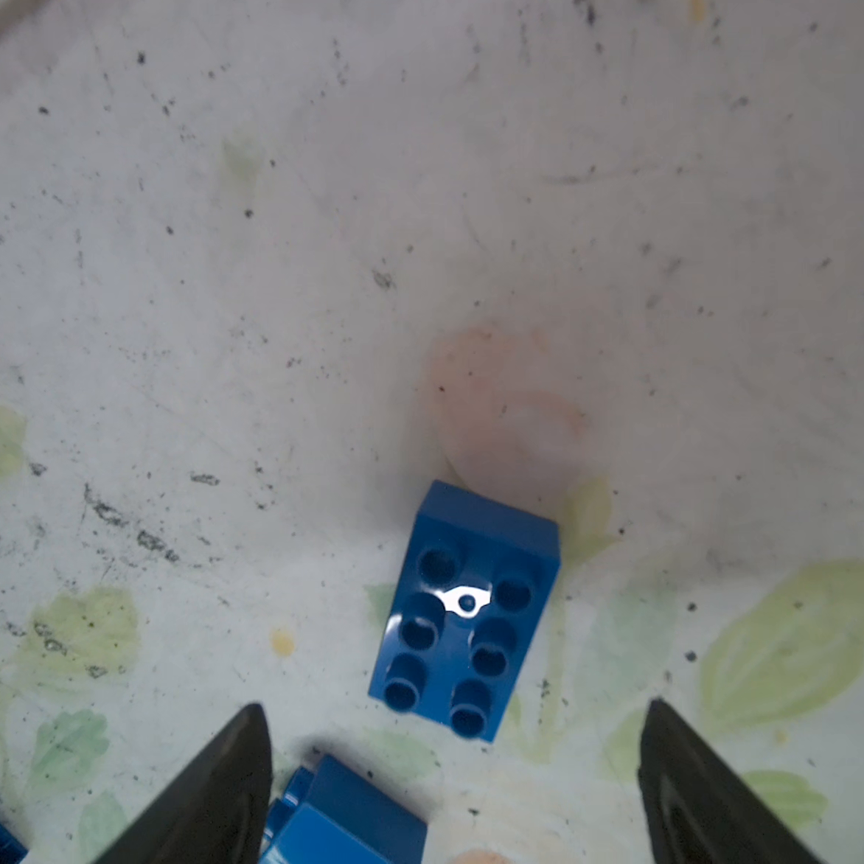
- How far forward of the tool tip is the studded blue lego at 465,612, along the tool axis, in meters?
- 0.017 m
